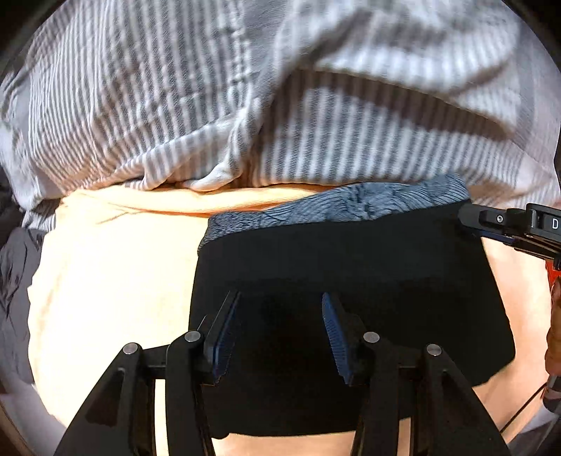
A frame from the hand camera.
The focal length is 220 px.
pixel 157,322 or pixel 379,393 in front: Pixel 379,393
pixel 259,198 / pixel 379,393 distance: 0.215 metres
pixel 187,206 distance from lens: 0.246 metres
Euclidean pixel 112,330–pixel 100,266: 0.094 metres
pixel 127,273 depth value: 0.228 metres
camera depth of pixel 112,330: 0.195 metres
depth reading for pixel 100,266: 0.229 metres
